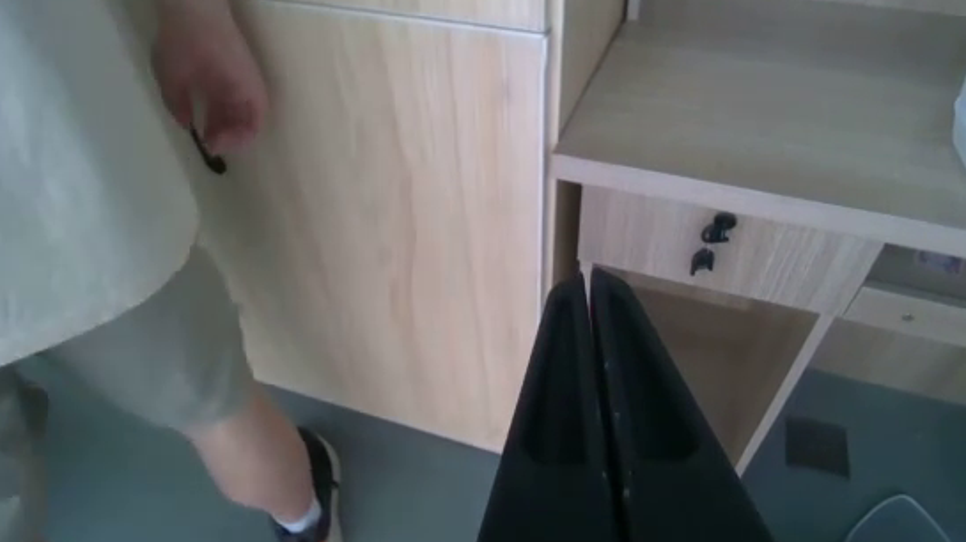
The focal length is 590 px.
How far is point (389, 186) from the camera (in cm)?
63.7
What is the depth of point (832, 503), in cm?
104.1
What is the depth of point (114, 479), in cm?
100.5
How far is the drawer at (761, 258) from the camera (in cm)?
57.8
